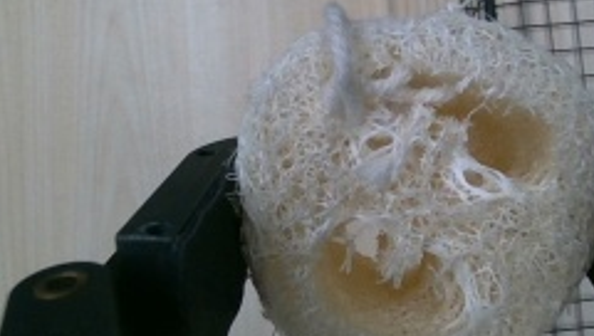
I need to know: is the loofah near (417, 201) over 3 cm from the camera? Yes.
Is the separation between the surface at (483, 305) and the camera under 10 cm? Yes.
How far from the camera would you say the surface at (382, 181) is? ~7.0 cm.
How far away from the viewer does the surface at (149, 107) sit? ~27.6 cm.
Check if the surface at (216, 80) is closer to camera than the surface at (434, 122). No.
